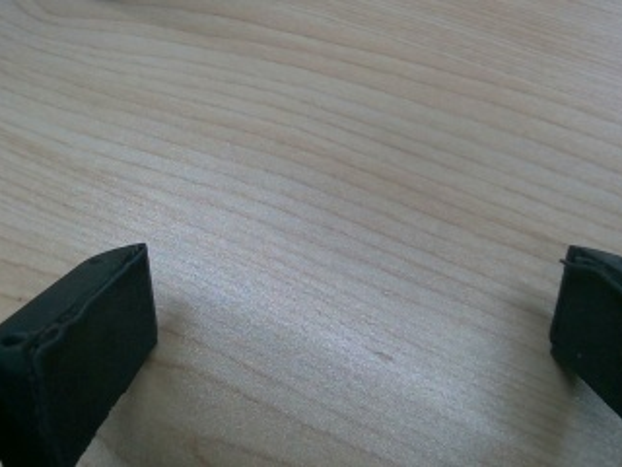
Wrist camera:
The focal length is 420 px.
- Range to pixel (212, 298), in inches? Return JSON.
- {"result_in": 4.5}
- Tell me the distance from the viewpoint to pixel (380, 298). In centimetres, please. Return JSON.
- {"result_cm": 11.2}
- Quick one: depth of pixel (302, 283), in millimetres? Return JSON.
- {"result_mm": 114}
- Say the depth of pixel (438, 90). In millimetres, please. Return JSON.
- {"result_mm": 143}
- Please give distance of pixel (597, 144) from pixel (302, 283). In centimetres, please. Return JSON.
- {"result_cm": 10.3}
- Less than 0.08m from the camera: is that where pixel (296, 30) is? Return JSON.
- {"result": false}
